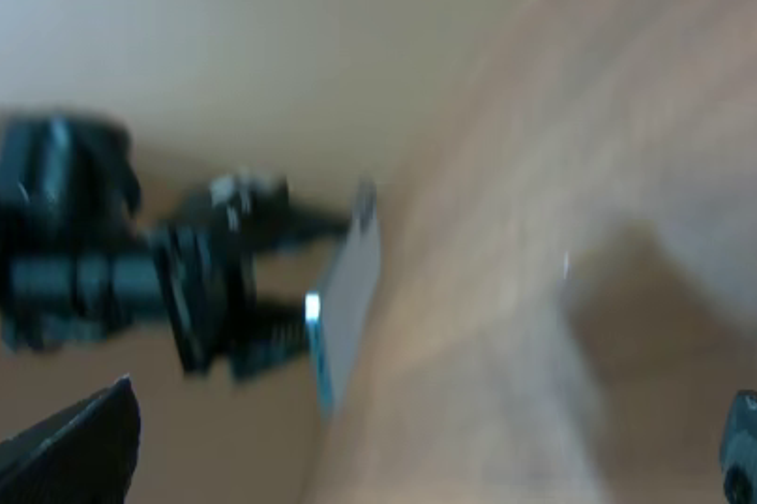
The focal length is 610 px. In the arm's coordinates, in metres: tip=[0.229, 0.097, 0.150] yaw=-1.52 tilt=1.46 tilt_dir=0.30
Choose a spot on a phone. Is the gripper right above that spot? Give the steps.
Phone: pixel (343, 300)
Spot straight below the gripper: right of the image
Gap right in the image ≈ -0.173 m
Gap up in the image ≈ 0.163 m
Image right, in the arm's axes = (cos(yaw), sin(yaw)) = (cos(-1.52), sin(-1.52)) = (0.051, -0.999)
Image up, in the arm's axes = (-sin(yaw), cos(yaw)) = (0.999, 0.051)
Move = gap right * image right + gap up * image up = -0.173 * (0.051, -0.999) + 0.163 * (0.999, 0.051) = (0.154, 0.181) m
Target = tip + move = (0.229, 0.097) + (0.154, 0.181) = (0.383, 0.278) m
Length of the move = sqrt(0.154^2 + 0.181^2) = 0.238 m
Lined up (within 0.02 m)? 0.238 >= 0.02, so no
